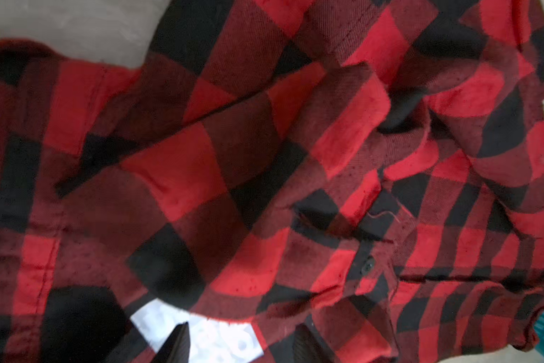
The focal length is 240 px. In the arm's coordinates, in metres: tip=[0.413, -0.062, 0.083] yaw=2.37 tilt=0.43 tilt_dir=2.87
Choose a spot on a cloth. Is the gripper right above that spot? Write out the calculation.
Cloth: pixel (324, 168)
Going straight down, the gripper lands at: (220, 299)
Gap right in the image ≈ 0.045 m
Gap up in the image ≈ 0.059 m
Image right, in the arm's axes = (cos(yaw), sin(yaw)) = (cos(2.37), sin(2.37)) = (-0.717, 0.697)
Image up, in the arm's axes = (-sin(yaw), cos(yaw)) = (-0.697, -0.717)
Move = gap right × image right + gap up × image up = 0.045 × (-0.717, 0.697) + 0.059 × (-0.697, -0.717) = (-0.073, -0.011) m
Target = tip + move = (0.413, -0.062) + (-0.073, -0.011) = (0.340, -0.073) m
Distance to move = √((-0.073)² + (-0.011)²) = 0.074 m
Lined up (within 0.02 m)? 0.074 ≥ 0.02, so no
